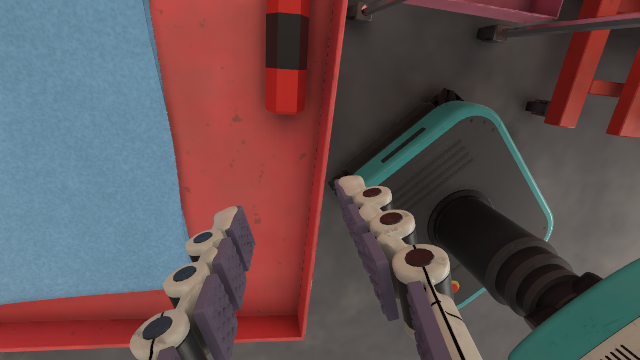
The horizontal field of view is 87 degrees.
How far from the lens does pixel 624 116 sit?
903 millimetres

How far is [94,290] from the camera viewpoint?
0.970 feet

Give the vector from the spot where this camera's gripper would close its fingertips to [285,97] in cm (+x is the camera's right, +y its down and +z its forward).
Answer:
(-1.4, -8.2, 9.8)

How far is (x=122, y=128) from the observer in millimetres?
255

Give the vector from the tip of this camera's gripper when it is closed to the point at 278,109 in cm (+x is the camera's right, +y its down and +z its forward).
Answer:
(-2.0, -7.4, 10.0)

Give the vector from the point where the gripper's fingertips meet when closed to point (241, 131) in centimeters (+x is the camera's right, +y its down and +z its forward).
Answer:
(-5.3, -6.2, 12.6)

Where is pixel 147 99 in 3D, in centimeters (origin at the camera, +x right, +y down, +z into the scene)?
(-12.8, -6.0, 25.1)

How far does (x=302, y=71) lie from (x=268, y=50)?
28mm

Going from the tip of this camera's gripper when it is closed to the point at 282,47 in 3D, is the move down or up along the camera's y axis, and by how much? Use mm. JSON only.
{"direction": "up", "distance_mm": 114}

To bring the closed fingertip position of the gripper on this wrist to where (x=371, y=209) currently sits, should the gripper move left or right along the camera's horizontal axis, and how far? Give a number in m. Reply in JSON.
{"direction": "right", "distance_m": 0.030}

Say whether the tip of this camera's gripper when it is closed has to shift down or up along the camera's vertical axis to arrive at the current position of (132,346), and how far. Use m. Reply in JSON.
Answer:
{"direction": "down", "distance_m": 0.020}

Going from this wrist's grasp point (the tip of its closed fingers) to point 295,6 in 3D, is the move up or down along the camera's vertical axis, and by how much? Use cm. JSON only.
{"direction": "up", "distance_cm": 13.9}

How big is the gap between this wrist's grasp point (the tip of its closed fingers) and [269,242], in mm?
172

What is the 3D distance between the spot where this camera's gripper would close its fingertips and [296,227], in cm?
16.6

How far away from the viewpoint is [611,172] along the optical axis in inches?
50.25

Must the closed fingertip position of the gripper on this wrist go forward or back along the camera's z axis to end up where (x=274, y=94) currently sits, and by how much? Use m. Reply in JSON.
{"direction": "forward", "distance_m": 0.098}

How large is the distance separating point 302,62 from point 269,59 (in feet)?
0.078

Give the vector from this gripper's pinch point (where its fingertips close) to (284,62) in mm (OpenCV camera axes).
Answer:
(-14, -105, 89)

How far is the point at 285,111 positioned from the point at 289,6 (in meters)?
0.070

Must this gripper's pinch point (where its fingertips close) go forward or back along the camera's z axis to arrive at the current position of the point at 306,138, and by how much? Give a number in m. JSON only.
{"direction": "forward", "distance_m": 0.137}
